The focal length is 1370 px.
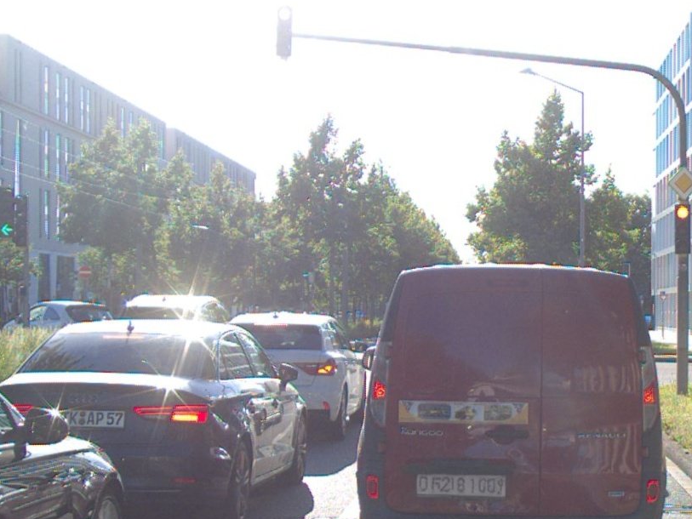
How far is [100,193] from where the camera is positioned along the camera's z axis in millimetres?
69885

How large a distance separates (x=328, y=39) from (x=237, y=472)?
598 inches

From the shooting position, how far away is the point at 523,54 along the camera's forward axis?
77.2 ft

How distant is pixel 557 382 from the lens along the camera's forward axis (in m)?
7.39

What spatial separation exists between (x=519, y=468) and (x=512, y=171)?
62.0m

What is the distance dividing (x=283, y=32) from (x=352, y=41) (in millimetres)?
1187

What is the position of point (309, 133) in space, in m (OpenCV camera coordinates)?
(-1.78, -6.03, 70.32)

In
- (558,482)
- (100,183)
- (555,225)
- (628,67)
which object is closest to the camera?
(558,482)

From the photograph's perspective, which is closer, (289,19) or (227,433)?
(227,433)

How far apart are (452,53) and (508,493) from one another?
16.9 metres

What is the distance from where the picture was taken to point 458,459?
741cm

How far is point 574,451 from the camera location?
7.32 meters

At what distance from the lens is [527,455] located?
7343 millimetres

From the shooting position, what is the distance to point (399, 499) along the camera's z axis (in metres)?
7.46

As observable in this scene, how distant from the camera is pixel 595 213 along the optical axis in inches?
2588

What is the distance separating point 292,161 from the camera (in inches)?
2767

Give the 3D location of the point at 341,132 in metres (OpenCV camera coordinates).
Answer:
(-0.20, -6.14, 70.47)

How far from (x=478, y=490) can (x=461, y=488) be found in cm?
12

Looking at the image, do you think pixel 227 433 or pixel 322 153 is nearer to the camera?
pixel 227 433

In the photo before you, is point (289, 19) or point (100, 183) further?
point (100, 183)

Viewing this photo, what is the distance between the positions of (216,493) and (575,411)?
9.65 ft

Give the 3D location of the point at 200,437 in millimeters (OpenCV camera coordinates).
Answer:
(-941, 1107, 9144)

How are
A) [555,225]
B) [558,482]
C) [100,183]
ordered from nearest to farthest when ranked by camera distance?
[558,482] < [555,225] < [100,183]
